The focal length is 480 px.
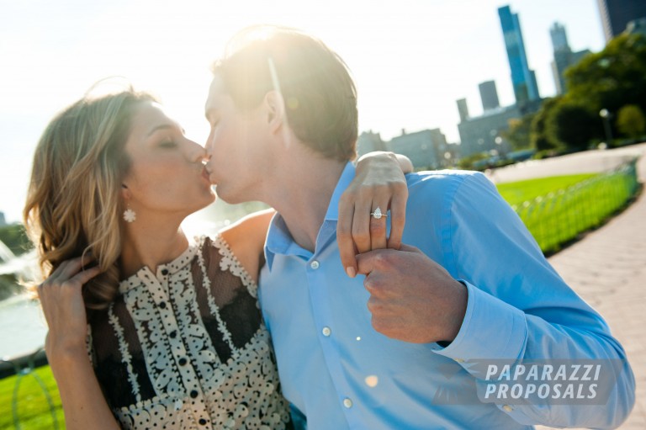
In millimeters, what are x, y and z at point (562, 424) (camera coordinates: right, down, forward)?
(736, 645, 1476)

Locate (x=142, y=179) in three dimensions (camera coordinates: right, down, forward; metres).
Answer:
(-0.98, -0.19, 2.60)

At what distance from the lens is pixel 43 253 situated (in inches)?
109

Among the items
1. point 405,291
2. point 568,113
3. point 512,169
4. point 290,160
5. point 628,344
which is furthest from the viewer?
point 568,113

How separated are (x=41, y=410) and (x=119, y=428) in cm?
468

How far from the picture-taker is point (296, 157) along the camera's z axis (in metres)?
2.24

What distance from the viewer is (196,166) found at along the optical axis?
265cm

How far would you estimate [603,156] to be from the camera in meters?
36.0

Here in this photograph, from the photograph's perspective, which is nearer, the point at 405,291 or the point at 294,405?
the point at 405,291

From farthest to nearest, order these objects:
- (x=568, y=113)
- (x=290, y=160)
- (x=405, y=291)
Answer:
(x=568, y=113) > (x=290, y=160) > (x=405, y=291)

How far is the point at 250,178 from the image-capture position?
7.56ft

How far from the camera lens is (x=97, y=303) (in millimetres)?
2529

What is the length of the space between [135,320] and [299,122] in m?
1.32

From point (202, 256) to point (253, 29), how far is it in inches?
49.9

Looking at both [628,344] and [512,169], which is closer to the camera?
[628,344]

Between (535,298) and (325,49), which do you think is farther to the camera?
(325,49)

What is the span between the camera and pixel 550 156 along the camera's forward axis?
71312mm

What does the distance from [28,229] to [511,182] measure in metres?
33.0

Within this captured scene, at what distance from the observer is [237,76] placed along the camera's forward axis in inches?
91.4

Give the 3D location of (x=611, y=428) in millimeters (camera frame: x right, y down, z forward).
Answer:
(910, 673, 1510)

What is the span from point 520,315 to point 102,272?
6.99ft

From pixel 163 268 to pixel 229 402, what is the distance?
2.68 ft

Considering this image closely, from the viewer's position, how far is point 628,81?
60031mm
